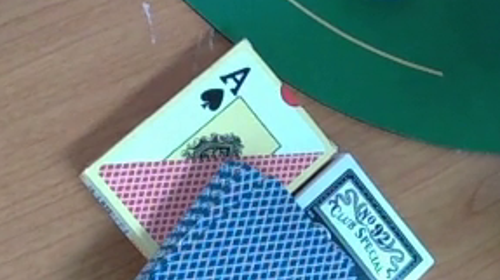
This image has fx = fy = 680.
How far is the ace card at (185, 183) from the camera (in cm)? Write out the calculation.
Actual size ≈ 9.4 cm
Edges: (125, 233), (293, 95)
Size in the image = √((293 − 125)² + (233 − 95)²) = 217 px
Distance = focal length × actual size ÷ size in the image = 680 × 9.4 ÷ 217 = 29.5 cm
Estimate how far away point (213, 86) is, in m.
0.29
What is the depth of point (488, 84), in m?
0.35
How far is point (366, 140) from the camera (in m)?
0.33
